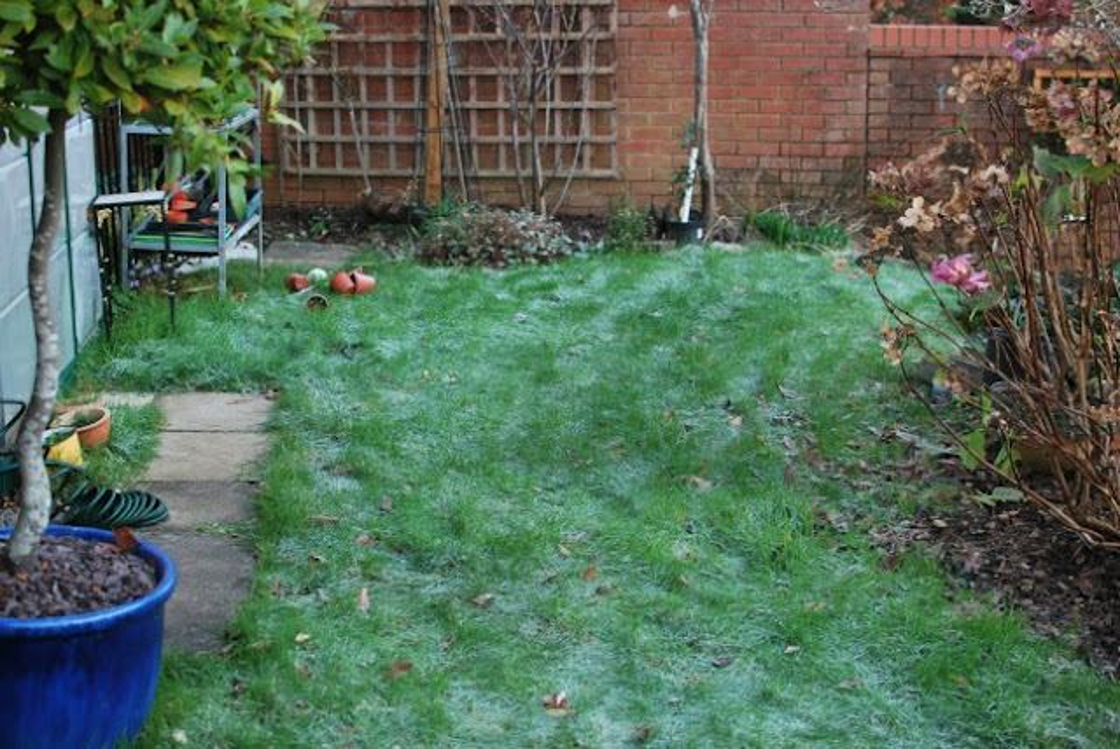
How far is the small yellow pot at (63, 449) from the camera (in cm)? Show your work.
Edges: (46, 455), (83, 455)
Actual span ≈ 13.2 cm
Span in pixels = 83 - 46 = 37 px
Focal length ≈ 1410 px
Depth = focal length × actual span / span in pixels = 1410 × 13.2 / 37 = 503.0 cm
